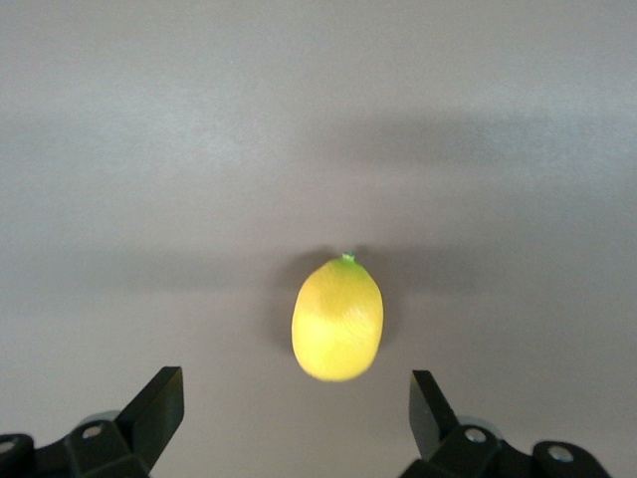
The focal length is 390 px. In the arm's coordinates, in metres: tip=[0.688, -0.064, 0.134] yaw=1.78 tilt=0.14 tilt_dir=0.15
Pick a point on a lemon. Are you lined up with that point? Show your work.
Lemon: at (336, 319)
Where the gripper would land: (307, 305)
Gap right in the image ≈ 0.019 m
Gap up in the image ≈ -0.006 m
Image right, in the arm's axes = (cos(yaw), sin(yaw)) = (cos(1.78), sin(1.78)) = (-0.208, 0.978)
Image up, in the arm's axes = (-sin(yaw), cos(yaw)) = (-0.978, -0.208)
Move = gap right · image right + gap up · image up = 0.019 · (-0.208, 0.978) + (-0.006) · (-0.978, -0.208) = (0.002, 0.020) m
Goal = tip + move = (0.688, -0.064) + (0.002, 0.020) = (0.690, -0.044) m
Distance to move = √(0.002² + 0.020²) = 0.02010 m
Lined up (within 0.02 m)? 0.02010 ≥ 0.02, so no
